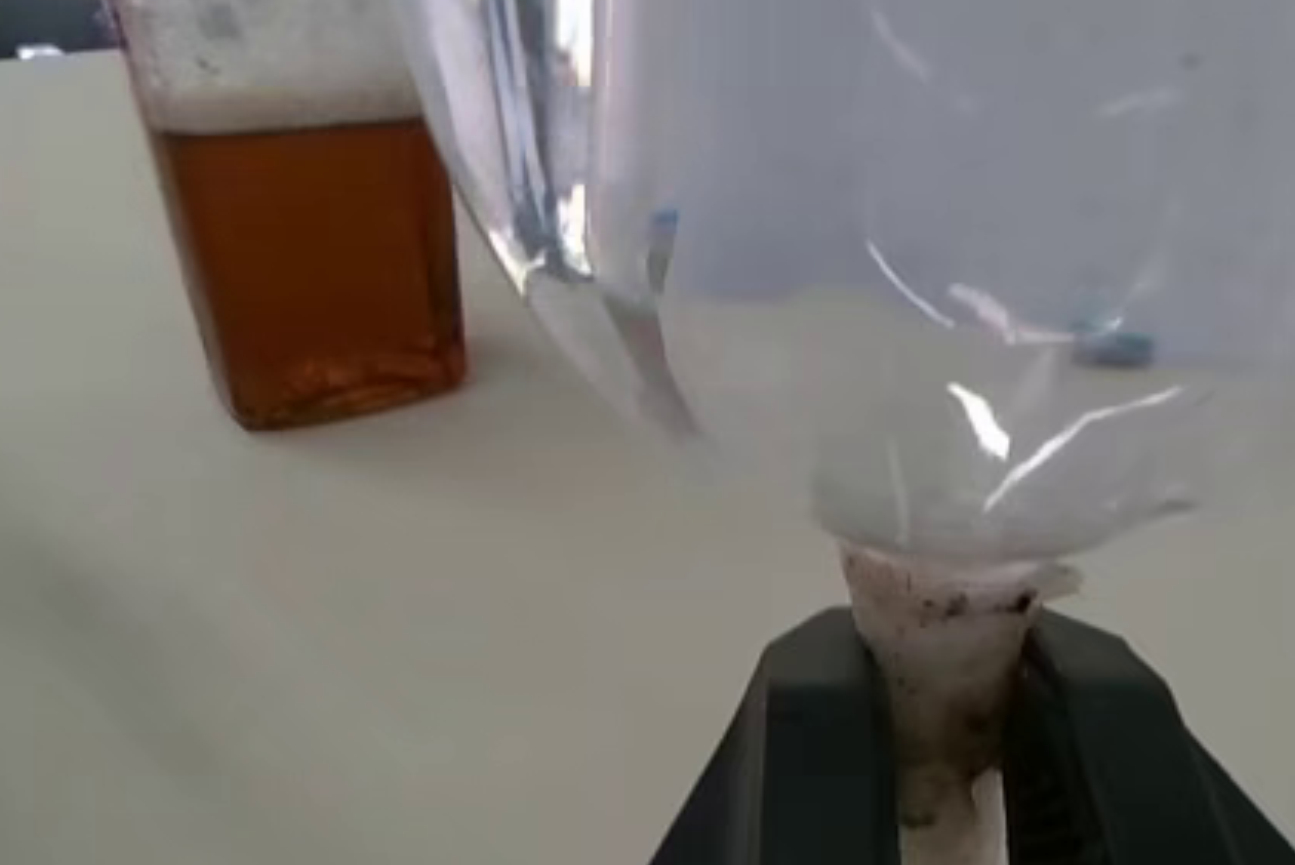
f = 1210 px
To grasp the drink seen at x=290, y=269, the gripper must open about 5 cm.
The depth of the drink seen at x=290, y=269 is 25 cm.
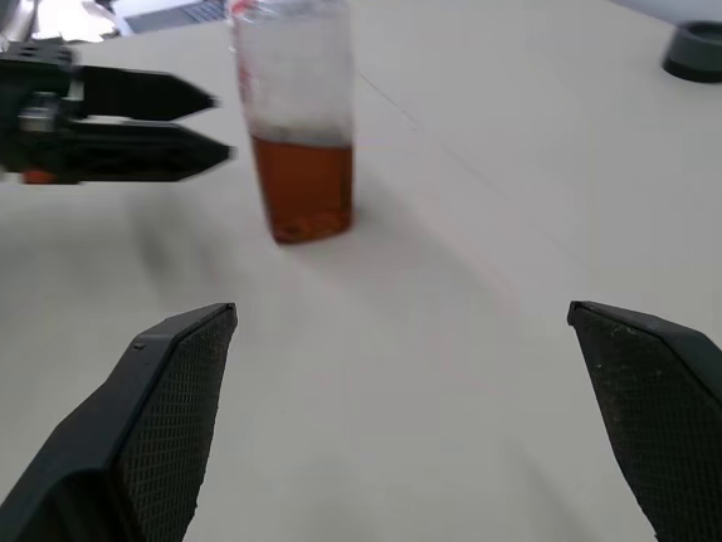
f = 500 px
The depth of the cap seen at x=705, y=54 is 46 cm.
